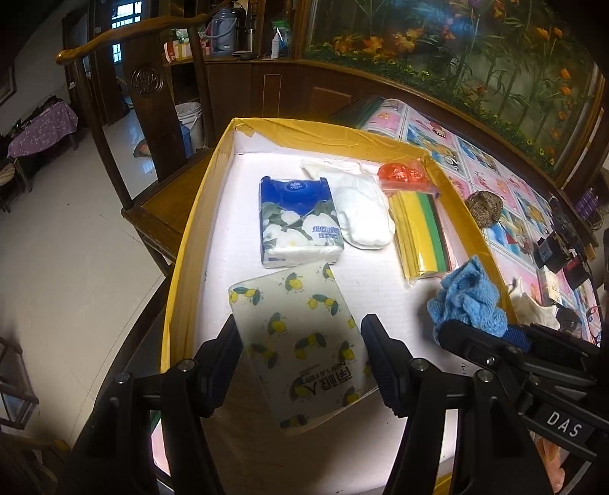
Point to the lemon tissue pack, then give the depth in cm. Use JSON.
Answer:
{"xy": [301, 343], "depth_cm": 9.6}

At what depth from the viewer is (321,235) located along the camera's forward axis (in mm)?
152

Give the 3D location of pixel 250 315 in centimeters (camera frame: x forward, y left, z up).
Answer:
(10.0, 2.4, -2.6)

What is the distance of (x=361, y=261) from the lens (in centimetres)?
17.9

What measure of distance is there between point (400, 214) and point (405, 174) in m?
0.06

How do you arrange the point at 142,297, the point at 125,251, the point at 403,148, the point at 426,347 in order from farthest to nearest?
the point at 125,251 > the point at 142,297 > the point at 403,148 > the point at 426,347

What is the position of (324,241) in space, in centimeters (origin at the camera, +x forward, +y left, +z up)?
(15.1, -1.3, 1.0)

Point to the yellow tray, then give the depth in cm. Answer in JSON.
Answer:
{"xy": [190, 244], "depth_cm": 12.2}

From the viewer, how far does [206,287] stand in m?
0.14

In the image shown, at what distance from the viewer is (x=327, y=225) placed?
15.7cm

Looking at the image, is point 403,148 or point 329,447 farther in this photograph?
point 403,148

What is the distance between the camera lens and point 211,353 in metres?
0.08

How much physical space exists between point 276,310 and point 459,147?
585 mm

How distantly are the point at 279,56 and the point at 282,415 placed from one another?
1.56 m

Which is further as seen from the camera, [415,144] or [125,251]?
[125,251]

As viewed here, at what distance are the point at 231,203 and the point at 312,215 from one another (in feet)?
0.25

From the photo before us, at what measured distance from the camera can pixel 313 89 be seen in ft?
3.65

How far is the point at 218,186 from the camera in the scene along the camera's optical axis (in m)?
0.17

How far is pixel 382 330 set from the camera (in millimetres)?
98
